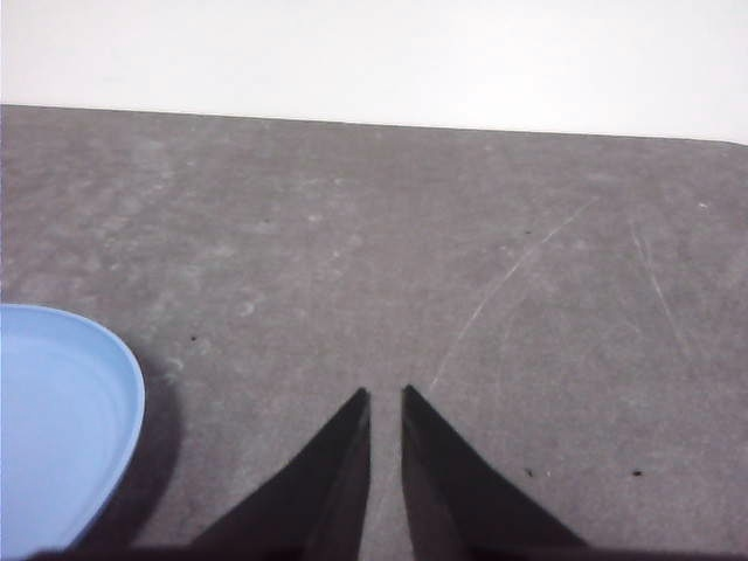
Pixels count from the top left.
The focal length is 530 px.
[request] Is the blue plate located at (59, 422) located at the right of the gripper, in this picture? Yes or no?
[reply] No
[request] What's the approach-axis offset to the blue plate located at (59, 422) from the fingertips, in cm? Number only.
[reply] 11.6
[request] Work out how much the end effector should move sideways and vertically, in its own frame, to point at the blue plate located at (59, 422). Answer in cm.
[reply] 16.2 to the left / 9.0 down
